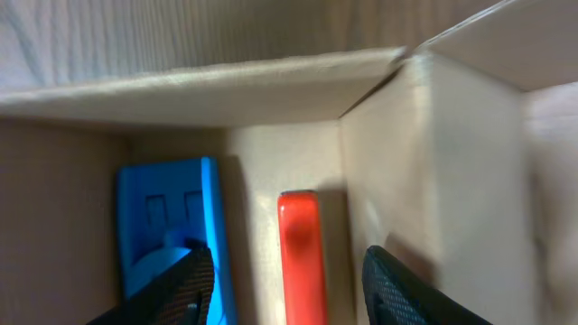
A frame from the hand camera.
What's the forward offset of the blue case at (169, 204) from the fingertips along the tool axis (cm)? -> 6.5 cm
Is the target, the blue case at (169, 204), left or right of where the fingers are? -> left
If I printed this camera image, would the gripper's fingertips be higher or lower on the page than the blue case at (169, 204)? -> lower
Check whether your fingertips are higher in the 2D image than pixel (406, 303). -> yes
